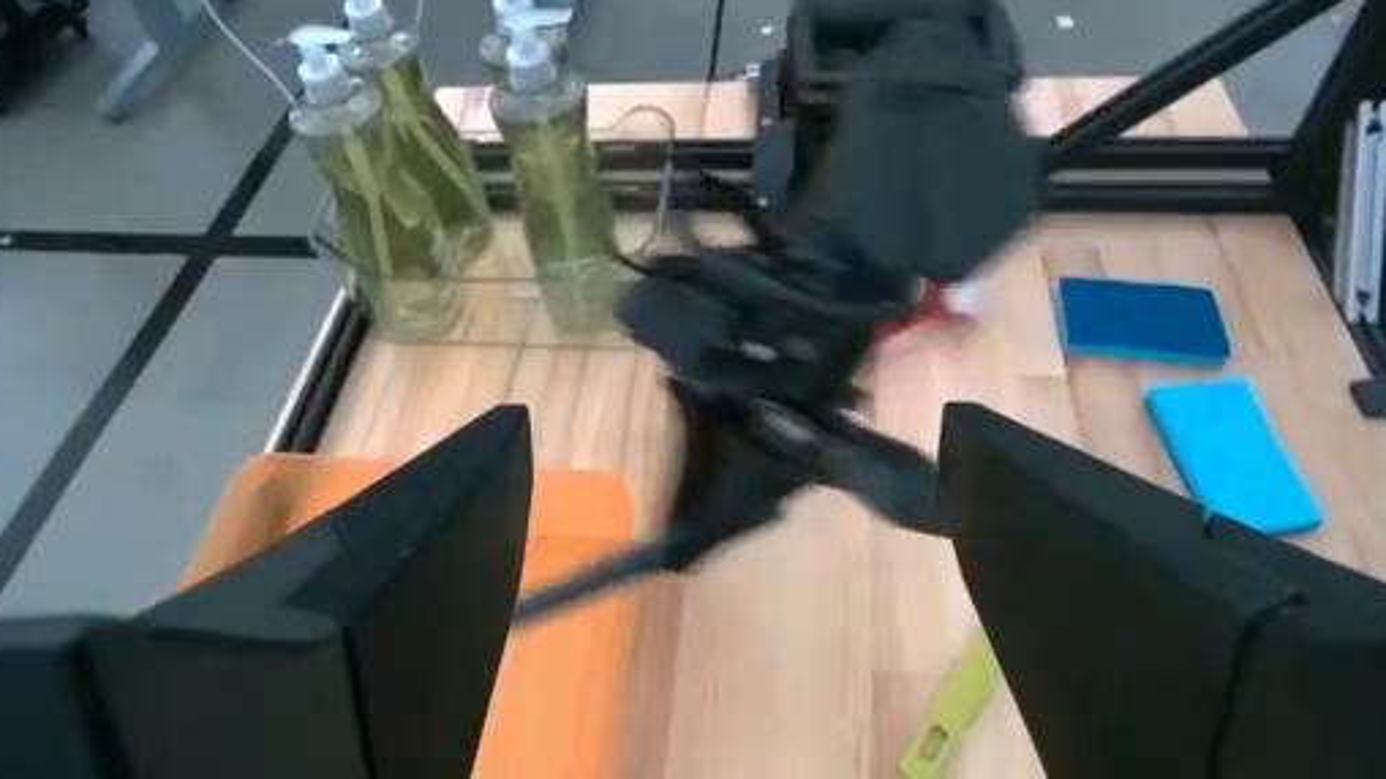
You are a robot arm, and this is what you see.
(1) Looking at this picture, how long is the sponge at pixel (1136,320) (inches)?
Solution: 4.3 inches
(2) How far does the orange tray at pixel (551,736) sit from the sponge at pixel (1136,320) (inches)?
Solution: 18.8 inches
